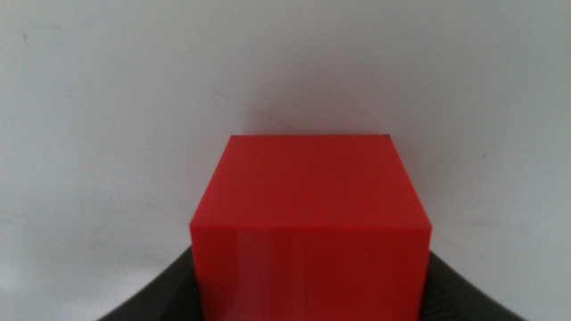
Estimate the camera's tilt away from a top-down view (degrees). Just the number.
26

